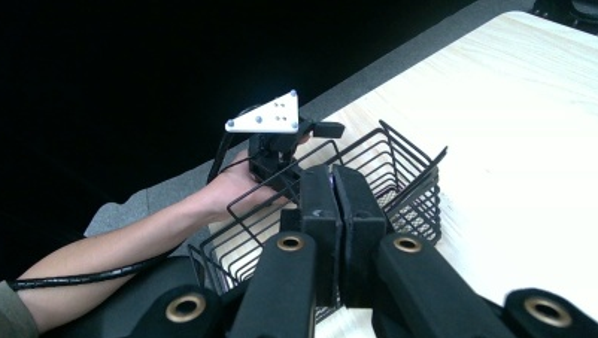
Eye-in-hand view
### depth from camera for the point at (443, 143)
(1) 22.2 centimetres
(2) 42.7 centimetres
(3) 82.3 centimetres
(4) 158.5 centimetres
2

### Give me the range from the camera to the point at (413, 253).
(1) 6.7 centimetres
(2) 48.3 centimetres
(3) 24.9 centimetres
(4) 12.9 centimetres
1

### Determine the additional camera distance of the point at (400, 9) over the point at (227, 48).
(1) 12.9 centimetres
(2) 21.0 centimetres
2

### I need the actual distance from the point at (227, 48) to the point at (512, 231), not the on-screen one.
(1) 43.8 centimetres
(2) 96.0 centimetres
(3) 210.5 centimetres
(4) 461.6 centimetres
2

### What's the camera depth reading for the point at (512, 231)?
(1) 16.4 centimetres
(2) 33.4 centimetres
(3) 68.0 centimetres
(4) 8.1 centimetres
2

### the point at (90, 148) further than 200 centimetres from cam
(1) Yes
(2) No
2

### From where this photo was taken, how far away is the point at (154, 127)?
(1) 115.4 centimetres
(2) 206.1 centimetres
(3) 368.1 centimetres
1

